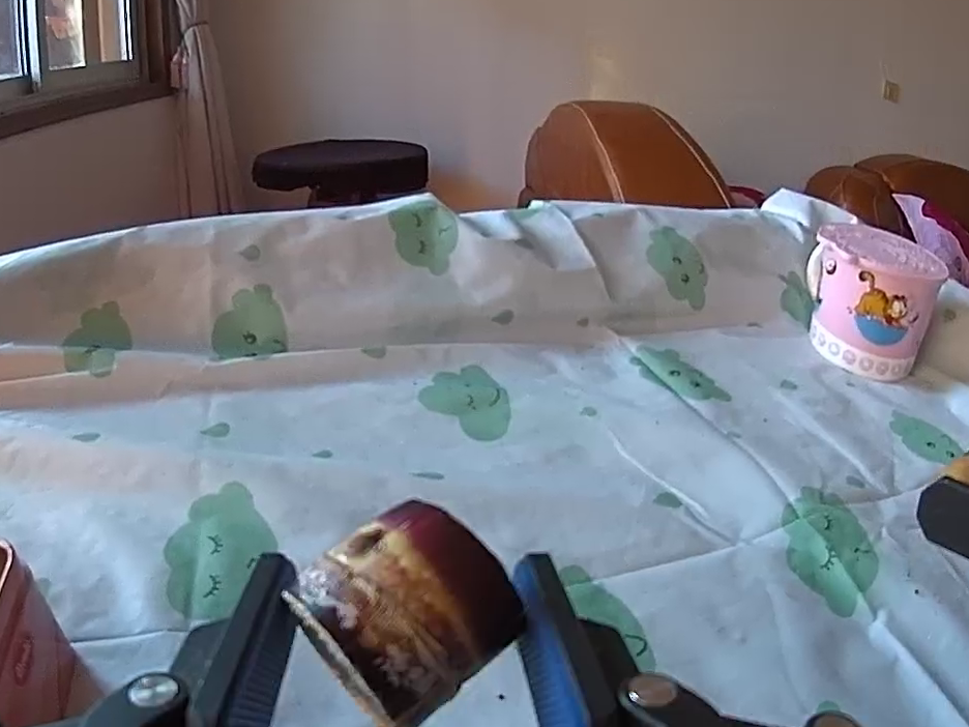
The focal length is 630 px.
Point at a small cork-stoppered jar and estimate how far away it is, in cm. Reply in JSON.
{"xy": [407, 607], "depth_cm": 9.3}
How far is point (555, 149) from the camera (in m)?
1.601
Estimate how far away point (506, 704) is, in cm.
16.9
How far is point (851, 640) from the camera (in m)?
0.173
